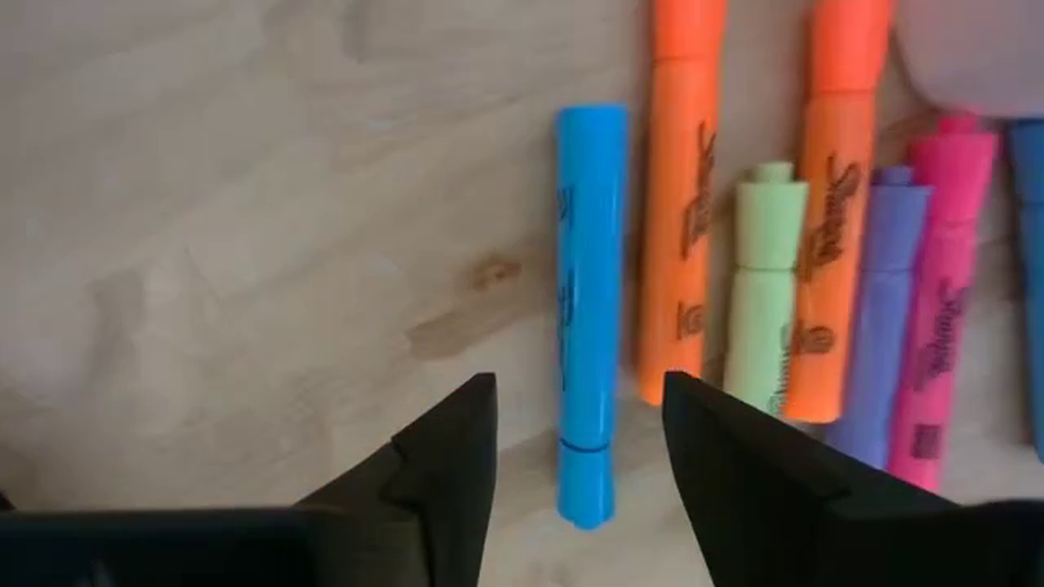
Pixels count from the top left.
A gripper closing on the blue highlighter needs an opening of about 0.7 inches.
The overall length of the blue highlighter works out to 4.9 inches.
